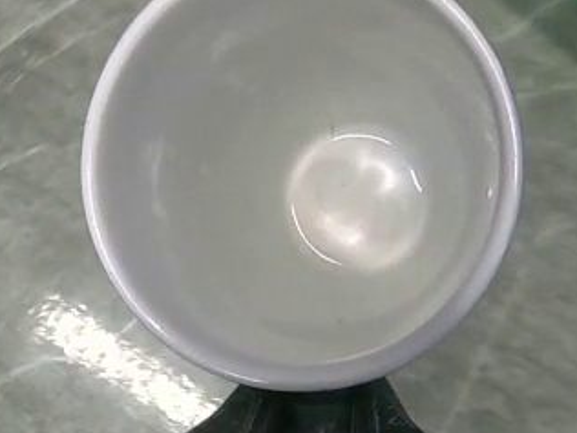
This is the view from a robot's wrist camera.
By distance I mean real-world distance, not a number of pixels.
Distance between the spot at (574,152) and the spot at (287,99) please
about 16.3 cm
Depth ordering question: the spot at (543,278) in front of the spot at (287,99) relative to the camera?
no
Camera distance of the spot at (137,276)?
about 11.0 cm
Judge whether the spot at (254,64) lies more than 30 cm away from the camera.
no
The spot at (81,218) or the spot at (125,112): which one is farther away from the camera?
the spot at (81,218)
